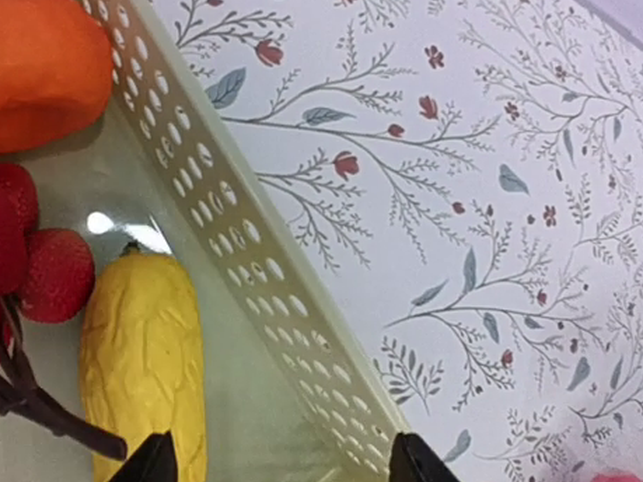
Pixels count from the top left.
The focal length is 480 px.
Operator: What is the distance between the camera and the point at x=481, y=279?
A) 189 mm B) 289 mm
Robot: B
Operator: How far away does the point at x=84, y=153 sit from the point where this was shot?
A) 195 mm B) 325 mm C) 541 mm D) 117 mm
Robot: A
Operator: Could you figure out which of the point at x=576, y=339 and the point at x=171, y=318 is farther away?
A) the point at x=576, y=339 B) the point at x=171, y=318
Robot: A
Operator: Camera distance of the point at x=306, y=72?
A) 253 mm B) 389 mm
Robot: A
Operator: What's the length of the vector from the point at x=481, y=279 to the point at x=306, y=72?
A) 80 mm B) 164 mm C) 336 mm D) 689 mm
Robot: B
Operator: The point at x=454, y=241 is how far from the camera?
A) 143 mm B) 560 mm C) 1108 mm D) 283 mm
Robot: D
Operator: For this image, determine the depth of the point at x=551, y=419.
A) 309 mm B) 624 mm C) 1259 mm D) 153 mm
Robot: A
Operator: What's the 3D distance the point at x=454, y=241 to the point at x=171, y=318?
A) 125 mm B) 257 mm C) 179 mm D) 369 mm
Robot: C
